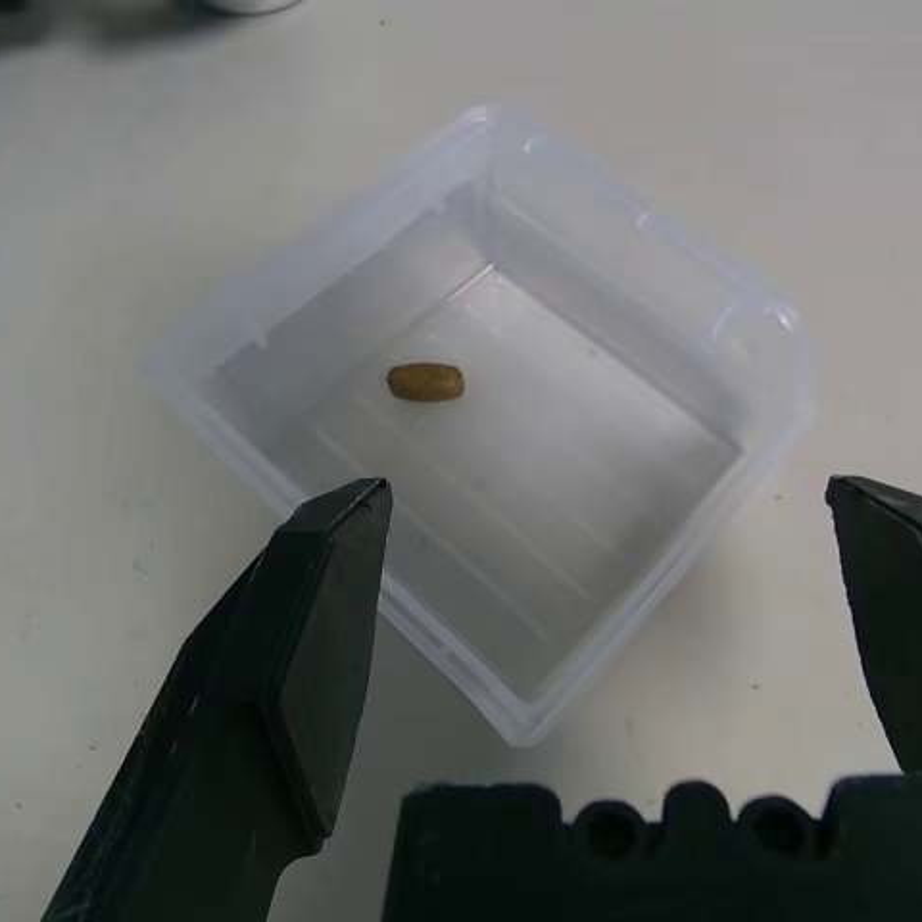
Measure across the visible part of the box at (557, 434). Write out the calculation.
Real size ≈ 12.3 cm
Edge pixels: (334, 213), (689, 565)
Apparent size = √((689 − 334)² + (565 − 213)²) = 500 px
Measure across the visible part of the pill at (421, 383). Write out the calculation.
Real size ≈ 2.0 cm
Edge pixels: (387, 383), (463, 383)
Apparent size = 463 − 387 = 76 px
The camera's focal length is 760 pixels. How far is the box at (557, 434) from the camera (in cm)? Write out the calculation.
Depth = focal length × real size / apparent size = 760 × 12.3 / 500 = 18.7 cm
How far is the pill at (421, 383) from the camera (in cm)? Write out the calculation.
Depth = focal length × real size / apparent size = 760 × 2.0 / 76 = 20.0 cm
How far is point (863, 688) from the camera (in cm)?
16.9
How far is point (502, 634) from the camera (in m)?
0.173
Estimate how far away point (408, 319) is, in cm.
21.4
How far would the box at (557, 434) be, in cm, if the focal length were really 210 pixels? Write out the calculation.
Depth = focal length × real size / apparent size = 210 × 12.3 / 500 = 5.2 cm
